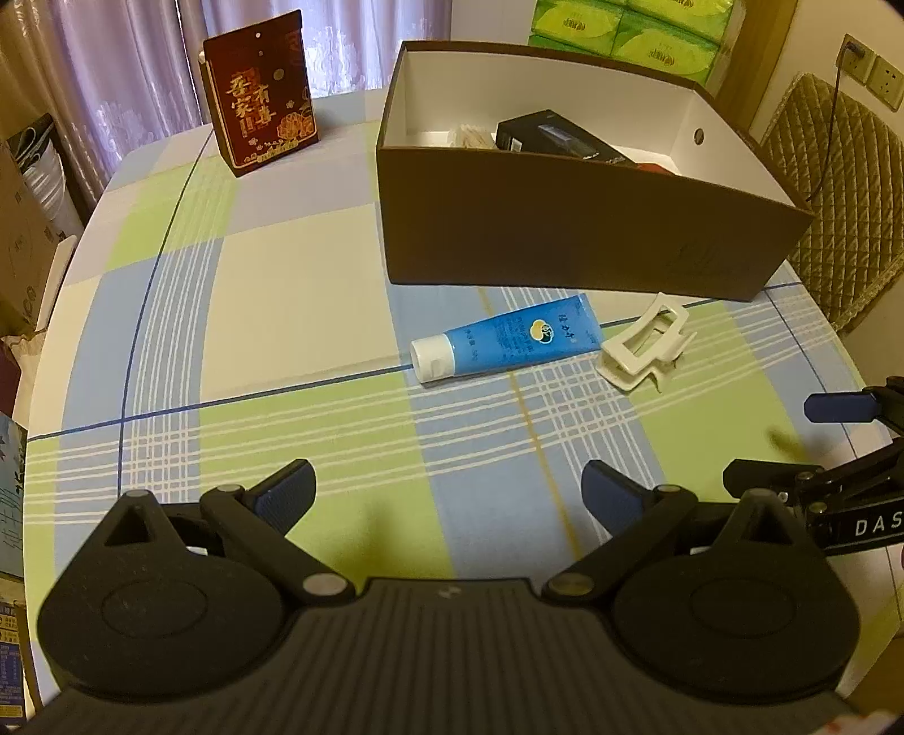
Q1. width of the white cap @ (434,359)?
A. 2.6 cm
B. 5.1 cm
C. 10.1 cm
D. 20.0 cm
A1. A

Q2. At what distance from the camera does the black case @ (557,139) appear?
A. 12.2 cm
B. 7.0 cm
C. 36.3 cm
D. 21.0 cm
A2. C

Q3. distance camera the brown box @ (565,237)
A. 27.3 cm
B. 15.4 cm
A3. A

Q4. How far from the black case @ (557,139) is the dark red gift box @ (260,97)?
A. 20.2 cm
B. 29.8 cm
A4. B

